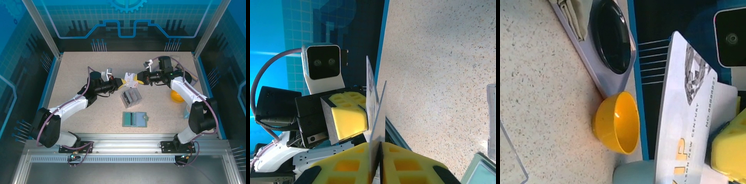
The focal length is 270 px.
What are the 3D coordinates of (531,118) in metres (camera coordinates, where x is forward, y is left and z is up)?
(0.356, 0.115, -0.034)

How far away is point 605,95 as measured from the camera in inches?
20.66

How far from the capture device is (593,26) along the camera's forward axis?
514 mm

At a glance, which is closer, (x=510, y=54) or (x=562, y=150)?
(x=510, y=54)

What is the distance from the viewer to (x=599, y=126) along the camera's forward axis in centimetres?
45.9

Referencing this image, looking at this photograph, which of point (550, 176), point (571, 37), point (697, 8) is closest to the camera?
point (550, 176)

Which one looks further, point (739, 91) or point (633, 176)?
point (633, 176)

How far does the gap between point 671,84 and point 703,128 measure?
39mm

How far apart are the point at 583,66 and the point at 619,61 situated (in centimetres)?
11.3

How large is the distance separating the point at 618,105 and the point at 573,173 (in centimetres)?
14.5

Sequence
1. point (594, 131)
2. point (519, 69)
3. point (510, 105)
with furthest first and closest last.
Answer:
point (594, 131) → point (519, 69) → point (510, 105)

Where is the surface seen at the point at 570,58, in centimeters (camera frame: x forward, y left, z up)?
(44.9, 8.3, 5.2)

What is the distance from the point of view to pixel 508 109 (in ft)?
1.06

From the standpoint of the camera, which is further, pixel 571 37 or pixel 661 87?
pixel 661 87

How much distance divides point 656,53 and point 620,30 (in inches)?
7.39

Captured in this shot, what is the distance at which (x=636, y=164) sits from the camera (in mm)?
528

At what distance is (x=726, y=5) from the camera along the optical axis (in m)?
0.68

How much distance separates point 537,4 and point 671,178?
14.21 inches

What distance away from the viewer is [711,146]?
129mm

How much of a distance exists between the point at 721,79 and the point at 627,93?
0.32 metres

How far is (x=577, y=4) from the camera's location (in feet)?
1.34

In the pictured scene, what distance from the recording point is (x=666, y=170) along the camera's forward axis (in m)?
0.09

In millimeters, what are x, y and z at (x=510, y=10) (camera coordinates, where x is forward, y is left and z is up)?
(348, 134, 98)
